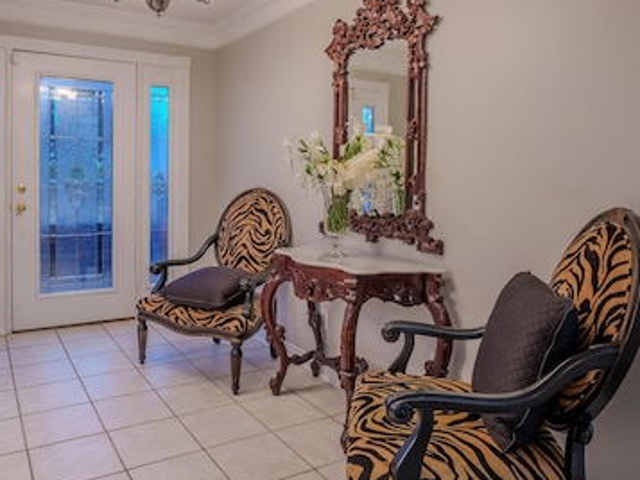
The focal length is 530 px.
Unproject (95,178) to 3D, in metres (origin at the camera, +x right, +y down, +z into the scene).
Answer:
(-1.76, -0.48, 3.90)

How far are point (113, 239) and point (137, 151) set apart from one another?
73 cm

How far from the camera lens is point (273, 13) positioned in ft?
11.4

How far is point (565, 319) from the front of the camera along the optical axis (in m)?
1.51

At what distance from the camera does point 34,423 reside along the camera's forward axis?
2445 millimetres

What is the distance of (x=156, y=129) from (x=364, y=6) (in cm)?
212

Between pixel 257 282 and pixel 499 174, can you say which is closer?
pixel 499 174

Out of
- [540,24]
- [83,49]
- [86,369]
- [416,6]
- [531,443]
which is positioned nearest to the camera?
[531,443]

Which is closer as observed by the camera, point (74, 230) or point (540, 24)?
point (540, 24)

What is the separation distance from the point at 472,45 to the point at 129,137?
2738mm

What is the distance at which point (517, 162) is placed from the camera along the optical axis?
219cm

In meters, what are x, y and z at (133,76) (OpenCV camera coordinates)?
(-1.49, -1.31, 3.92)

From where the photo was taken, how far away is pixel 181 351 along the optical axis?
11.7 feet

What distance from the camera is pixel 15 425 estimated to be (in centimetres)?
241

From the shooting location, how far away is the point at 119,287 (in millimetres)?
4106

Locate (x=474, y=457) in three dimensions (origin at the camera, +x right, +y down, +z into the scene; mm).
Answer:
(406, 586, 1596)

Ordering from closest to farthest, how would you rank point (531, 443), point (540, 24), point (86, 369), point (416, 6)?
point (531, 443), point (540, 24), point (416, 6), point (86, 369)

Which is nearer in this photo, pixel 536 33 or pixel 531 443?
pixel 531 443

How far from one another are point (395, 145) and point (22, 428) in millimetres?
2231

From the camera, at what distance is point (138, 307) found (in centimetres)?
322

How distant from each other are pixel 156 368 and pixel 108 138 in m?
1.85

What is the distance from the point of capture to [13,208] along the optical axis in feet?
11.7

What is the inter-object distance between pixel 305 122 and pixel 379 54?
28.5 inches
